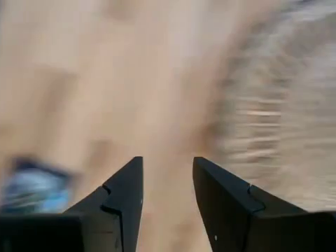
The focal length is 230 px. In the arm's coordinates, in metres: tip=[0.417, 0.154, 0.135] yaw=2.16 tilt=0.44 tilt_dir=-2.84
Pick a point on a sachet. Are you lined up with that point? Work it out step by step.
Sachet: at (34, 189)
Spot straight below the gripper: (143, 153)
Gap right in the picture ≈ -0.109 m
Gap up in the picture ≈ -0.035 m
Picture right, in the arm's axes = (cos(yaw), sin(yaw)) = (cos(2.16), sin(2.16)) = (-0.556, 0.831)
Picture up, in the arm's axes = (-sin(yaw), cos(yaw)) = (-0.831, -0.556)
Move = gap right * picture right + gap up * picture up = -0.109 * (-0.556, 0.831) + (-0.035) * (-0.831, -0.556) = (0.090, -0.071) m
Goal = tip + move = (0.417, 0.154) + (0.090, -0.071) = (0.507, 0.083) m
Length of the move = sqrt(0.090^2 + (-0.071)^2) = 0.115 m
Lined up (within 0.02 m)? 0.115 >= 0.02, so no
